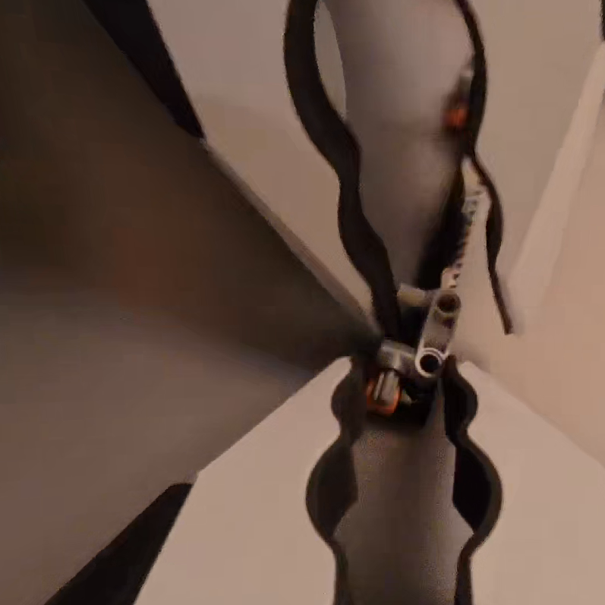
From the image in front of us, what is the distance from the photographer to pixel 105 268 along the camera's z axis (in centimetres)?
16.9

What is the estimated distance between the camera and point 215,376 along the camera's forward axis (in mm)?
156

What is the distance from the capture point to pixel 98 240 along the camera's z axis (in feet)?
0.566

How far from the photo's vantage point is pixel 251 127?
0.120 meters

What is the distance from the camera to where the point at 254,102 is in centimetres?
11.8

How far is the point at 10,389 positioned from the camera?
15.6 centimetres

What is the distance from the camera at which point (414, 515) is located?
0.139 meters
